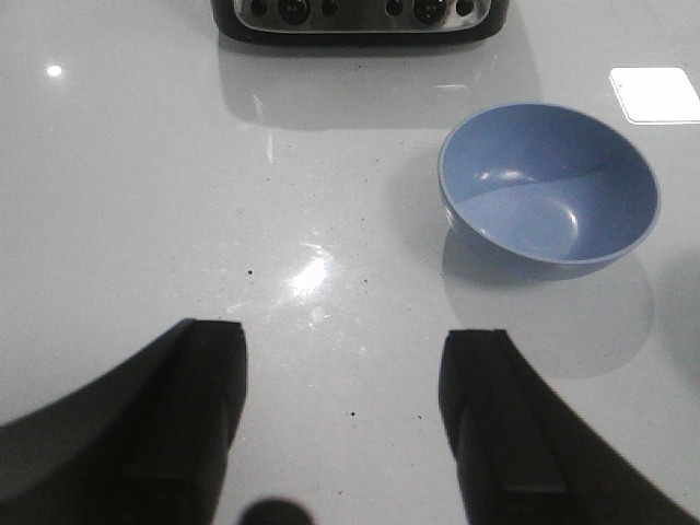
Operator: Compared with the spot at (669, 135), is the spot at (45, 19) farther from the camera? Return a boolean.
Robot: True
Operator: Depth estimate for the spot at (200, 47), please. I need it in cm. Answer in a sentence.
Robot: The z-distance from the camera to the spot at (200, 47) is 50.8 cm.
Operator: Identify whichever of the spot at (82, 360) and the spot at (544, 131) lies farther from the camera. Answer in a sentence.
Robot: Out of the spot at (82, 360) and the spot at (544, 131), the one further from the camera is the spot at (544, 131).
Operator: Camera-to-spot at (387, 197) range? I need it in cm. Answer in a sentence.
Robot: Looking through the camera, the spot at (387, 197) is about 40.1 cm away.
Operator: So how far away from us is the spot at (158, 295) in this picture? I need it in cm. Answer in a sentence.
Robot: The spot at (158, 295) has a depth from the camera of 35.2 cm.
